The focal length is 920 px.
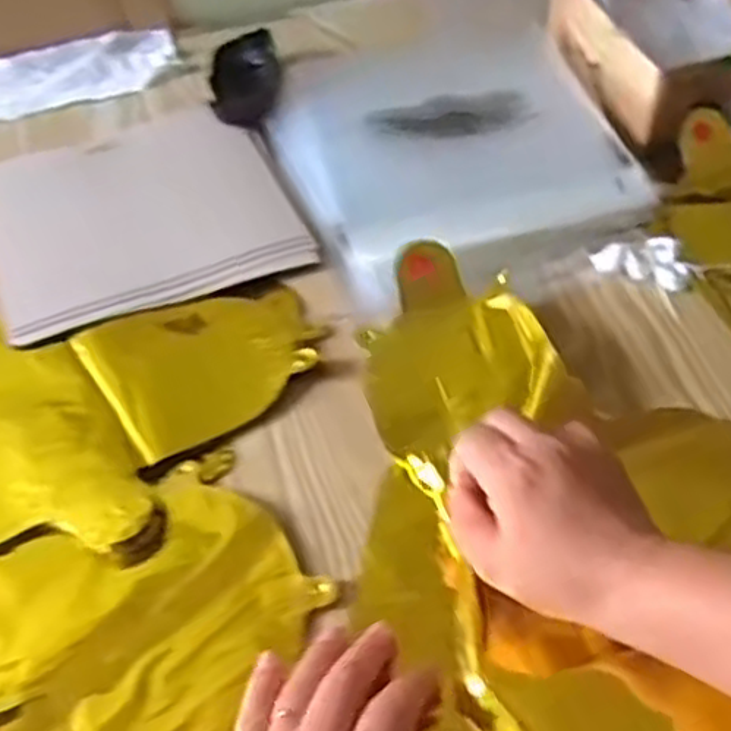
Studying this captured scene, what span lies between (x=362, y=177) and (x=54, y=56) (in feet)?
1.069

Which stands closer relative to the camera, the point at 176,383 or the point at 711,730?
the point at 711,730

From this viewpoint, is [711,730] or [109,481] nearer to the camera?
[711,730]

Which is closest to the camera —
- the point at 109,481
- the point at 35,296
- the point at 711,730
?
the point at 711,730

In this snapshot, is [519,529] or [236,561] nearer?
[519,529]

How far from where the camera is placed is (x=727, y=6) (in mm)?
711

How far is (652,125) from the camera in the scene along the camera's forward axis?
653 millimetres

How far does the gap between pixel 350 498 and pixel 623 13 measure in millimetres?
439

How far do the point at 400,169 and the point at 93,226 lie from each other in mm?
218

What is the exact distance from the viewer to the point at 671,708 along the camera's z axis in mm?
407

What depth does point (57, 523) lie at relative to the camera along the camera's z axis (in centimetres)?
48.1

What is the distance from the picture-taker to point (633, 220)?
0.601 metres

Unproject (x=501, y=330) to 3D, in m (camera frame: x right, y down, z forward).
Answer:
(0.081, -0.021, 0.540)

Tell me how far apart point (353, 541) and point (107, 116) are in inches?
17.70

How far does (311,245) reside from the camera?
0.620 m

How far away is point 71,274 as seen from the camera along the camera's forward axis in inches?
24.80

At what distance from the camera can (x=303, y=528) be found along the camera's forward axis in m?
0.482

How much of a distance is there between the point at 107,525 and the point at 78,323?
171 millimetres

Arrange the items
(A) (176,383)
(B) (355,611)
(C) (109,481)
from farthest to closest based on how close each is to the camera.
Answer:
(A) (176,383), (C) (109,481), (B) (355,611)

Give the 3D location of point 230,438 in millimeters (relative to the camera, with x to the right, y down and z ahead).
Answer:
(-75, 42, 523)

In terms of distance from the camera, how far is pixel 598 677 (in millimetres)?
419

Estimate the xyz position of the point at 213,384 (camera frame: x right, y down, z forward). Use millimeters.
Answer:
(-88, 12, 548)

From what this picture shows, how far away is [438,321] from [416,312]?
1.6 centimetres
